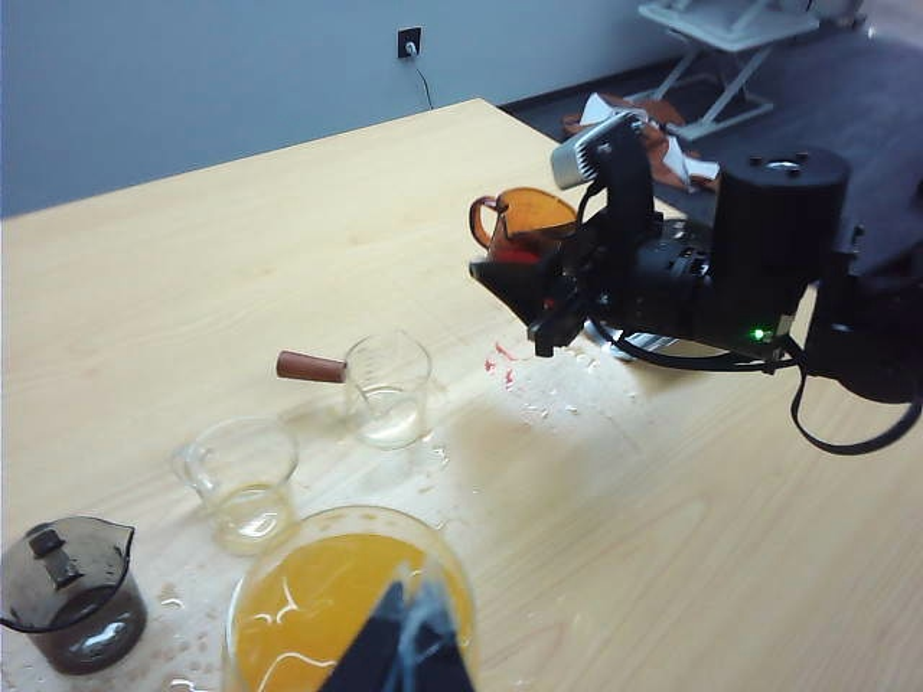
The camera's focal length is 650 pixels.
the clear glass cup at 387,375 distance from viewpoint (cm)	51.4
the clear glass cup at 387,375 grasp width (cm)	6.3
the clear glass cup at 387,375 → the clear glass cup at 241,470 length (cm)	13.1
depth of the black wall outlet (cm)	221.2
